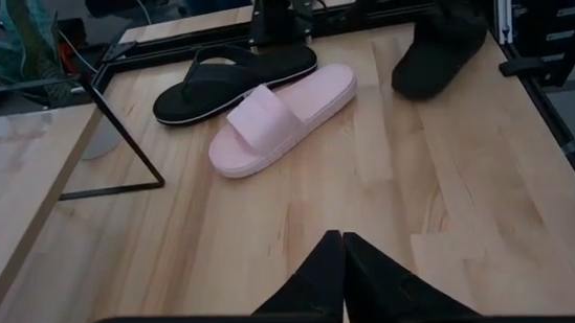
### side-to-side offset of the pink slide from fingertips
(in m)
left by 0.060

### How far is the pink slide in front of your fingers, counting only the gripper's forward direction, in m? Leave out the unit.
0.359

